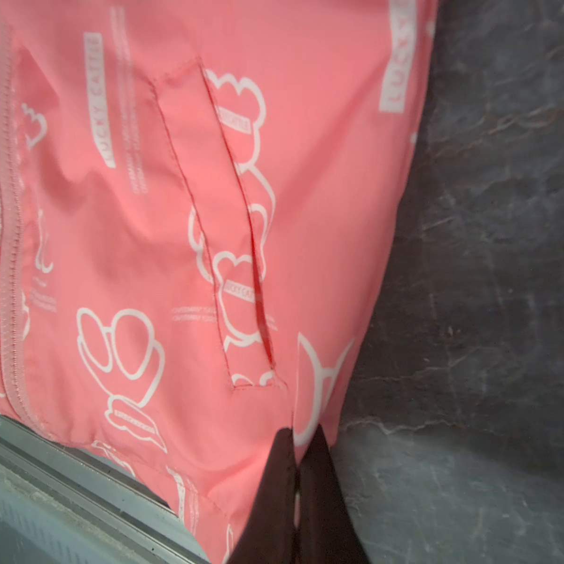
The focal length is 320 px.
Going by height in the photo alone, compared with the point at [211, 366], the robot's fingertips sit lower.
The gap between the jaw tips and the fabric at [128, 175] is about 10.7 centimetres.
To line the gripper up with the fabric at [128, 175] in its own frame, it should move 6.2 centimetres left and 6.7 centimetres up.
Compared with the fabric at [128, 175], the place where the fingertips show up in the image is lower.
